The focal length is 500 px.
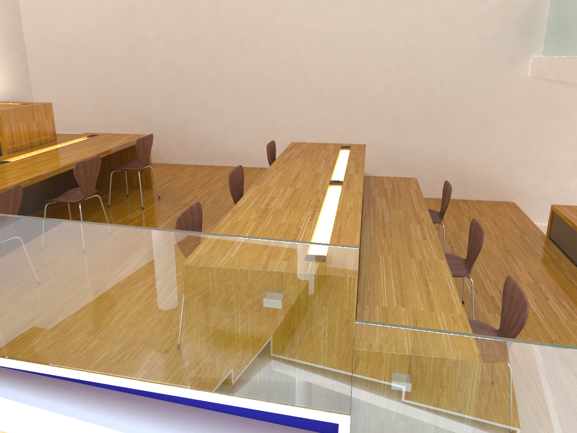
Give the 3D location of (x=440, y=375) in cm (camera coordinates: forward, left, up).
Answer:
(199, -61, -64)

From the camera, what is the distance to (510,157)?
20.5 ft

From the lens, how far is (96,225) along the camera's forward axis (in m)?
2.16

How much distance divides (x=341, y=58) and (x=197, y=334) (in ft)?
15.8

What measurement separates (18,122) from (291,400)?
3.84 meters

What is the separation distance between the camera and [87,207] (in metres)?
4.98

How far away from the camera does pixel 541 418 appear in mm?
1947

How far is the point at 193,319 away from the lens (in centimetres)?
219

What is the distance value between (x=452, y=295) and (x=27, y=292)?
2093 millimetres

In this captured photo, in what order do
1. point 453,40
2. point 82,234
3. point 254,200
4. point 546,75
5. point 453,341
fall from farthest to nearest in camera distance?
point 453,40, point 546,75, point 254,200, point 82,234, point 453,341

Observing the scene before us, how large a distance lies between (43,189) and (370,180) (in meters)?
3.22

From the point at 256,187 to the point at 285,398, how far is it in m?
1.59

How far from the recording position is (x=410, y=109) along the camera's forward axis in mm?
6246

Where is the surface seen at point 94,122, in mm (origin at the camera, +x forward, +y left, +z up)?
(6953, 2701, 1313)

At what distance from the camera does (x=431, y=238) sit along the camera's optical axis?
338 centimetres

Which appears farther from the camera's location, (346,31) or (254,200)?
(346,31)

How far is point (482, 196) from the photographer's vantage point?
6437 millimetres

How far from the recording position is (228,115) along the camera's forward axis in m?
6.63

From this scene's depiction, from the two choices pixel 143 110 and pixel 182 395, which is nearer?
pixel 182 395

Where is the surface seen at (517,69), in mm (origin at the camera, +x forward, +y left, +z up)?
(5916, -2712, 1745)

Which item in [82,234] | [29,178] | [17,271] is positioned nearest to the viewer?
[82,234]

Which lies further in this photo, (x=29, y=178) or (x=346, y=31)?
(x=346, y=31)

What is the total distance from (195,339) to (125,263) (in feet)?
1.49
